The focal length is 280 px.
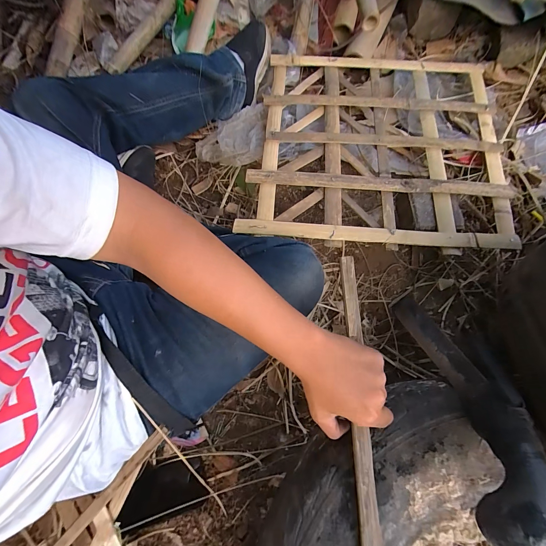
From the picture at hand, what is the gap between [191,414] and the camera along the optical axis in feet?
1.356

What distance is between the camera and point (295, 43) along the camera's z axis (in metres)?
0.816

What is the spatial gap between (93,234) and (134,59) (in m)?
0.766

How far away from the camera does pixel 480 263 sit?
0.587 m

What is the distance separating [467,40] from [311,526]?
1.330m

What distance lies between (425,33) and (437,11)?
2.45 inches

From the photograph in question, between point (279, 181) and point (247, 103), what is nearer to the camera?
point (279, 181)

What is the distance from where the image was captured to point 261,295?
0.277 m

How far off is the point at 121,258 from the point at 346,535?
34.0cm

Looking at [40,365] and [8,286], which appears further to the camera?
[40,365]

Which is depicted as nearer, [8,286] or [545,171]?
[8,286]

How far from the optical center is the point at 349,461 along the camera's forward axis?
1.000 ft

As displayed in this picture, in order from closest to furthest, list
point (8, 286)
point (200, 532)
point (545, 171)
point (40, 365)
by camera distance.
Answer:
point (8, 286)
point (40, 365)
point (200, 532)
point (545, 171)

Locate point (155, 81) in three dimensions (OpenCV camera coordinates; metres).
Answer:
(-0.245, -0.399, 0.588)

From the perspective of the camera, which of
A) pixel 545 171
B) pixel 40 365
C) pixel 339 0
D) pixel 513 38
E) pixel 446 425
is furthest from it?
pixel 339 0

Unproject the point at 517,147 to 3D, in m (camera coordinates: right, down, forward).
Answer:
(0.595, -0.304, 0.685)

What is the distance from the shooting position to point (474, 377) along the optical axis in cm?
33.4

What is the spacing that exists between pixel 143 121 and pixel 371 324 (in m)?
0.609

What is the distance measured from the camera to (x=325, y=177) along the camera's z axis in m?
0.568

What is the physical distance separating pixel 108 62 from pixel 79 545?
100.0 cm

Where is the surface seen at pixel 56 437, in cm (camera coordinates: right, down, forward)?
(-21.9, 16.6, 28.5)

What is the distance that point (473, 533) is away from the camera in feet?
1.038

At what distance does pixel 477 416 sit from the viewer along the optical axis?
0.949 ft
